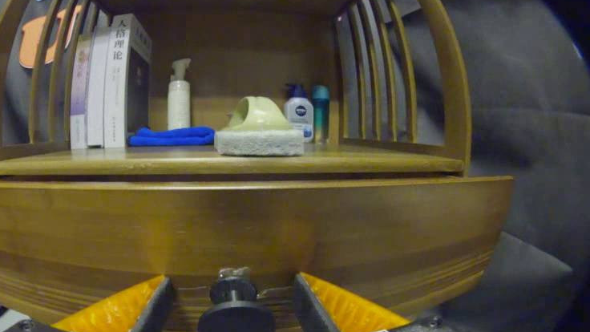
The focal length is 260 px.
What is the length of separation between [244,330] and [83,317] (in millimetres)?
76

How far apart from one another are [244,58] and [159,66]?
22.5 centimetres

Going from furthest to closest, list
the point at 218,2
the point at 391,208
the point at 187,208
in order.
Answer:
the point at 218,2 → the point at 391,208 → the point at 187,208

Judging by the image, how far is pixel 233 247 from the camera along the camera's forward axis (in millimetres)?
130

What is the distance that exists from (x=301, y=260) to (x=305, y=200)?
1.67 inches

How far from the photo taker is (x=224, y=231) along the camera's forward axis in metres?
0.13

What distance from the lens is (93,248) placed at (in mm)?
106

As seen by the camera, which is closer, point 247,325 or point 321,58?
point 247,325

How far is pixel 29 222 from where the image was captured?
89 mm

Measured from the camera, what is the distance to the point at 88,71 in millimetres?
301

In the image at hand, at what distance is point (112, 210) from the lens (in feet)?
0.35

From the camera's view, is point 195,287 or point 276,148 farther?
point 276,148

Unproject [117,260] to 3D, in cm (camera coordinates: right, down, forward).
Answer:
(-9.8, 6.2, 11.2)

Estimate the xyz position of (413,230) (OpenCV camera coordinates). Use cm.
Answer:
(8.8, 5.0, 16.7)

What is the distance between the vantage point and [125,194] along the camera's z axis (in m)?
0.11

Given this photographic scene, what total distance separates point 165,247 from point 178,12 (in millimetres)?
646

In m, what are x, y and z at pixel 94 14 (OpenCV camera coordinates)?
(-0.389, -0.395, 0.324)

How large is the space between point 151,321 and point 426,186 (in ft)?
0.61

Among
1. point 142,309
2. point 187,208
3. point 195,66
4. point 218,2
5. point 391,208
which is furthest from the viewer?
point 195,66

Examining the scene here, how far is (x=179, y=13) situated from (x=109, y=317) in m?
0.70

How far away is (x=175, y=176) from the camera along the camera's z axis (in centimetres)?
12.8

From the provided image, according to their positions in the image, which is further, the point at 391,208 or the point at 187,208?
the point at 391,208

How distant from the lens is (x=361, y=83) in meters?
0.47
